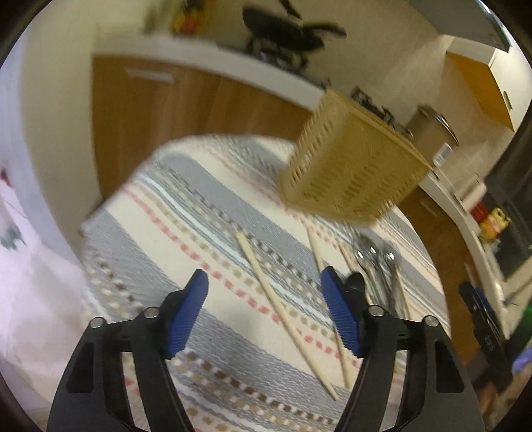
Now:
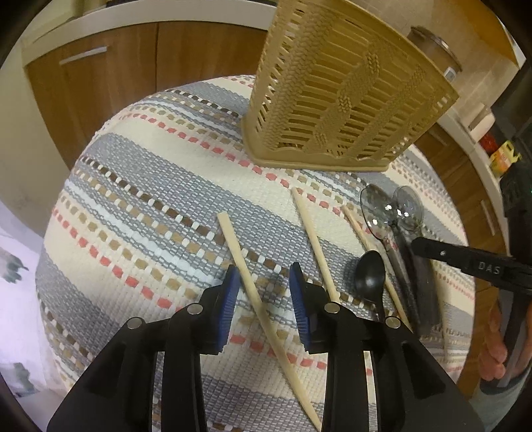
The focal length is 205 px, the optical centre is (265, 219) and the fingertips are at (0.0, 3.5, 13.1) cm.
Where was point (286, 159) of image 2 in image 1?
[306, 205]
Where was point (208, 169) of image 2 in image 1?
[255, 201]
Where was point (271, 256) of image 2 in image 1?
[291, 262]
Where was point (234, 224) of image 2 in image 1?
[269, 237]
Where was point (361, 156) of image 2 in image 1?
[355, 211]
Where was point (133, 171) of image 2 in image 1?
[203, 187]
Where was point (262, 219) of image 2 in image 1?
[287, 239]
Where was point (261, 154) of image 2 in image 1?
[290, 199]
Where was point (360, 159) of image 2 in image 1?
[355, 213]
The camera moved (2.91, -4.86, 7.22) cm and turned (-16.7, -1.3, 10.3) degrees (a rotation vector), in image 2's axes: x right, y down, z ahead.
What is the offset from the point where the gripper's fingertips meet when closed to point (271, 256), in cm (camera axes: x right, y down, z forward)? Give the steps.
In image 1: (291, 262)
Lens distortion: small
Corrected for the turn = (291, 262) rotated by (16.7, 1.3, -10.3) degrees = (297, 196)
Parallax in y = 196 - 256 = -60 px
Pixels from centre = 196 - 219 = -23 px
Depth = (focal length * move down - pixels from centre * move ahead) / parallax = (205 * (-4.86) - (-23) * 7.22) / (-60) = (-996.3 - (-166.06)) / (-60) = -830.24 / (-60) = 13.8 cm
Right of the camera = (x - centre x) * depth / focal length = (271 - 265) * 13.8 / 205 = 0.4 cm
Down from the camera = (y - centre y) * depth / focal length = (256 - 219) * 13.8 / 205 = 2.5 cm
Offset = (right, down, depth) - fingertips = (0.4, 2.5, 13.8) - (0.0, 3.5, 13.1) = (0.4, -1.0, 0.7) cm
If I closed now, would that point be between the fingertips? maybe
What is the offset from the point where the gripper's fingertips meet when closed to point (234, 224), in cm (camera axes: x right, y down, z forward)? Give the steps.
In image 1: (269, 237)
Lens distortion: small
Corrected for the turn = (269, 237) rotated by (16.7, 1.3, -10.3) degrees = (272, 175)
Parallax in y = 175 - 224 = -49 px
Pixels from centre = 175 - 219 = -44 px
Depth = (focal length * move down - pixels from centre * move ahead) / parallax = (205 * (-4.86) - (-44) * 7.22) / (-49) = (-996.3 - (-317.68)) / (-49) = -678.62 / (-49) = 13.8 cm
Right of the camera = (x - centre x) * depth / focal length = (234 - 265) * 13.8 / 205 = -2.1 cm
Down from the camera = (y - centre y) * depth / focal length = (224 - 219) * 13.8 / 205 = 0.3 cm
Offset = (right, down, depth) - fingertips = (-2.1, 0.3, 13.8) - (0.0, 3.5, 13.1) = (-2.1, -3.2, 0.7) cm
If I closed now, would that point be between the fingertips? no
